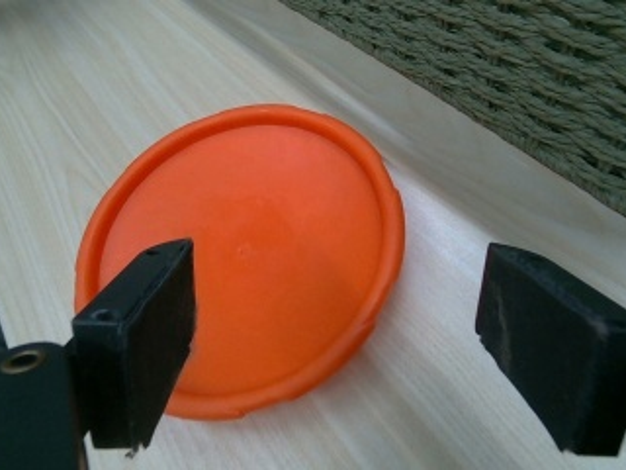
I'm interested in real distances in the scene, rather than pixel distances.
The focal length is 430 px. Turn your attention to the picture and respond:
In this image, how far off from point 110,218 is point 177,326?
0.473ft

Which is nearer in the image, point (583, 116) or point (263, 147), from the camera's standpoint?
point (583, 116)

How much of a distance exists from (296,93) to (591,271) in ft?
0.559

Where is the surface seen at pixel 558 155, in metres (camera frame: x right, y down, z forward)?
(0.102, -0.033, 0.180)

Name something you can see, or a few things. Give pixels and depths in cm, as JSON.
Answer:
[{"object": "dish", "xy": [241, 243], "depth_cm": 20.0}]

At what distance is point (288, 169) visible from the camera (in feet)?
0.687

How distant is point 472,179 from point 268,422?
0.448ft

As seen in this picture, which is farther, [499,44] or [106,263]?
[106,263]

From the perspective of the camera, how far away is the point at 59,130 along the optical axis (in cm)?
27.9

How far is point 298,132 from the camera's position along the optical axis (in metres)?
0.215

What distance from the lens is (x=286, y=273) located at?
188 mm

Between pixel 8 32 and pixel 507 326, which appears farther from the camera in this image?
pixel 8 32

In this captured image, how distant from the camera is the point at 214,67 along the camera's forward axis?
272 millimetres

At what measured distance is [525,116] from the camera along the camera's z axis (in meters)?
0.181

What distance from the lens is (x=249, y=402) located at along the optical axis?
0.478 feet

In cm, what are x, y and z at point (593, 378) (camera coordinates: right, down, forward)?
(4.4, 2.3, 6.8)

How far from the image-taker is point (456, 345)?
16.5 centimetres

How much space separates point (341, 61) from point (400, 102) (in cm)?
4.9
